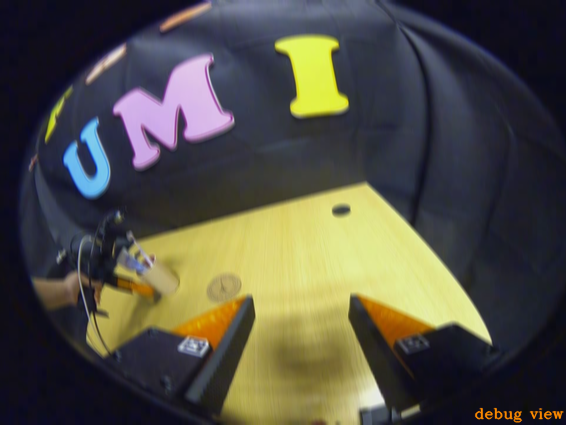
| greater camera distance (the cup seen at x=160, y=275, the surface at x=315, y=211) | the surface at x=315, y=211 |
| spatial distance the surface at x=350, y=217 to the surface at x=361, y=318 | 0.404 m |
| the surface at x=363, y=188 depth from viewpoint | 0.598 m |
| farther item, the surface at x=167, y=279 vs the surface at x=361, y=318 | the surface at x=167, y=279 |
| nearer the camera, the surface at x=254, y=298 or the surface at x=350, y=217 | the surface at x=254, y=298 |
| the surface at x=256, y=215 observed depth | 0.632 m |
